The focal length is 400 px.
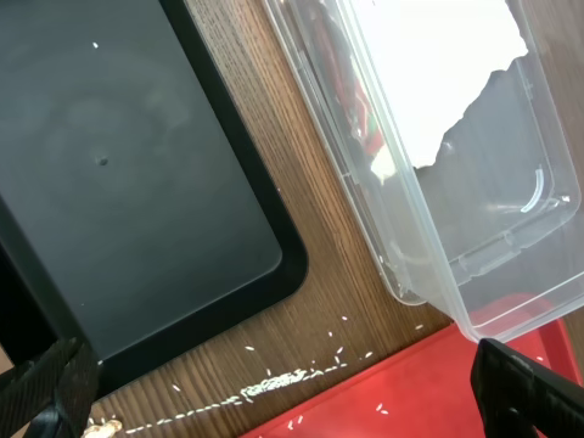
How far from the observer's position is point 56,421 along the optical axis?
0.082 metres

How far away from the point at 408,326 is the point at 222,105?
0.740 feet

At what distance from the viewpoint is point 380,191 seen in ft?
0.930

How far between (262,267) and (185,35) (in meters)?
0.171

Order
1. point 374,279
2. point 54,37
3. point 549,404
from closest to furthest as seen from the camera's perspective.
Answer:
point 549,404
point 54,37
point 374,279

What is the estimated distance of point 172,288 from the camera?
0.281 metres

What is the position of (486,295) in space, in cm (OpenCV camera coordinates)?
(15.0, 5.9, 30.8)

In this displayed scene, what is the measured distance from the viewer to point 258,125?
0.286 metres

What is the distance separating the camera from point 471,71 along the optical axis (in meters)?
0.294

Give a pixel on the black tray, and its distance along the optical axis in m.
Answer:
(101, 183), 0.267 m

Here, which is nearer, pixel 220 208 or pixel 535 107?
pixel 220 208

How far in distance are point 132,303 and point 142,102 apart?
0.140 m

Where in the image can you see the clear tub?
(478, 243)

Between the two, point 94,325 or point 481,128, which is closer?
point 94,325

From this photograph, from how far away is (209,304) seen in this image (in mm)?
288

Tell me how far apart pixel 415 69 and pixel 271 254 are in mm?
169

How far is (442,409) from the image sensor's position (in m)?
0.333

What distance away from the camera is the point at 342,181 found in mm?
301

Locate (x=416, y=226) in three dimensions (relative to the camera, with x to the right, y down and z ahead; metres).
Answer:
(0.066, 0.004, 0.212)

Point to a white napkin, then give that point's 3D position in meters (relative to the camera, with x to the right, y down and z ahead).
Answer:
(430,61), at (0.100, -0.114, 0.286)
